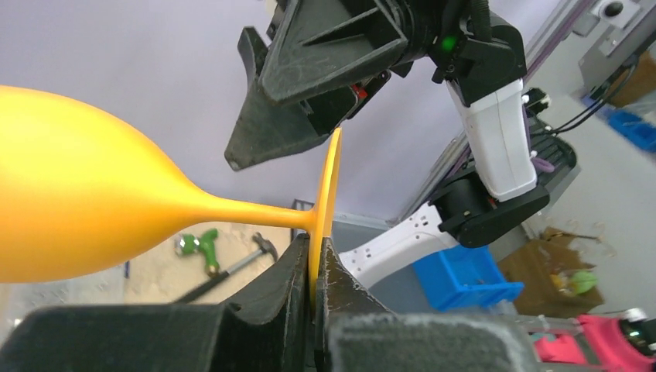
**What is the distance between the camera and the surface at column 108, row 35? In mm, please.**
545 millimeters

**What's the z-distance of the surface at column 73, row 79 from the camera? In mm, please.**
588 millimeters

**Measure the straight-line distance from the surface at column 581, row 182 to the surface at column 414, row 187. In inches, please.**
83.5 inches

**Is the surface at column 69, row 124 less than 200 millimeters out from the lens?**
yes

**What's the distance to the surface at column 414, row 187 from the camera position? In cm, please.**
86.1 centimeters

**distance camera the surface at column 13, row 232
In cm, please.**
10.3 centimeters

